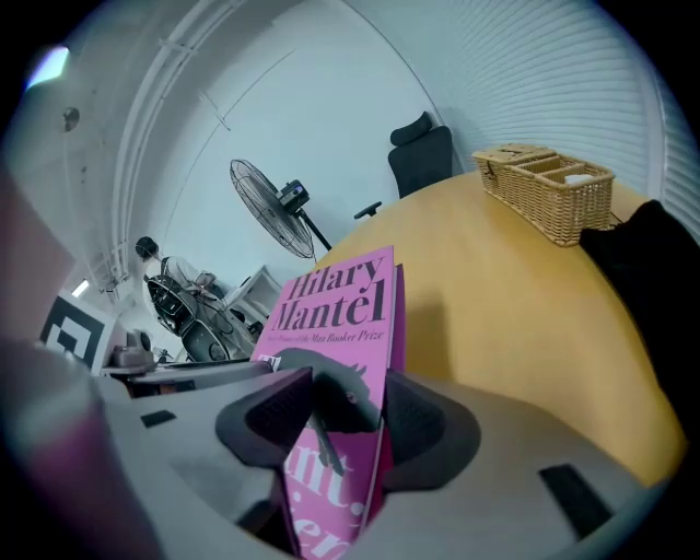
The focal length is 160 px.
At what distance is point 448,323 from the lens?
0.579ft

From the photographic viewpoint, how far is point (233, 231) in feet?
5.057

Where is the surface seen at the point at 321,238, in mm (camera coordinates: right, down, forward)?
(-207, -321, 1098)

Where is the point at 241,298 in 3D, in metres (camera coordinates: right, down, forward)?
(-1.117, 0.124, 1.497)

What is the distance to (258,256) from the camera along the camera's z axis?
1.732m

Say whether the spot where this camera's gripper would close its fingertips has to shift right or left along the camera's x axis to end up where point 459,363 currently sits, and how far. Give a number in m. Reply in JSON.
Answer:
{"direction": "right", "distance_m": 0.115}

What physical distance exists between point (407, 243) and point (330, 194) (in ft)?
3.952

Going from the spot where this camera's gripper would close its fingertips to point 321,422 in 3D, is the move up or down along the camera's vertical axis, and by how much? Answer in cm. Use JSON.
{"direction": "down", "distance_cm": 3.8}

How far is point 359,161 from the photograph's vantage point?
110.9 centimetres

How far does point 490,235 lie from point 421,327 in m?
0.203

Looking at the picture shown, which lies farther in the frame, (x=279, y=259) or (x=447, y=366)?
(x=279, y=259)

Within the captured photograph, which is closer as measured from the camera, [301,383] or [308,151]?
[301,383]

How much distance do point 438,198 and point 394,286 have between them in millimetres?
474

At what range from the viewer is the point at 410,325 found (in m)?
0.206

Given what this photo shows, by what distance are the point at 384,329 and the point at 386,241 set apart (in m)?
0.356

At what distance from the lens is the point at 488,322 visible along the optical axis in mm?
147

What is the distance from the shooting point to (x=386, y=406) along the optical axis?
0.322 feet

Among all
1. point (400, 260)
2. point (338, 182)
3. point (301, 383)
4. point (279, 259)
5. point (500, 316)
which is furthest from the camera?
point (279, 259)

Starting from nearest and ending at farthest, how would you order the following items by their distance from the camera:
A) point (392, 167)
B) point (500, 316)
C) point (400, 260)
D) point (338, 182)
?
1. point (500, 316)
2. point (400, 260)
3. point (392, 167)
4. point (338, 182)

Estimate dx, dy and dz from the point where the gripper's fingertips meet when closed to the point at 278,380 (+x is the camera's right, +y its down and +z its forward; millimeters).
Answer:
(-30, -5, -32)

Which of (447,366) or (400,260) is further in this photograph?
(400,260)

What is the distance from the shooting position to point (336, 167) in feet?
3.784

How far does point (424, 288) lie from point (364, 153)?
1.311 meters

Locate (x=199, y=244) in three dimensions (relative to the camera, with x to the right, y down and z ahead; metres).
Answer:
(-1.935, -0.529, 1.640)

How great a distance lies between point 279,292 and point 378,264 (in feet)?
6.866

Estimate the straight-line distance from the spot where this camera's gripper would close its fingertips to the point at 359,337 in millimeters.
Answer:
22

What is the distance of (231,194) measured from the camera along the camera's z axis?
1.292m
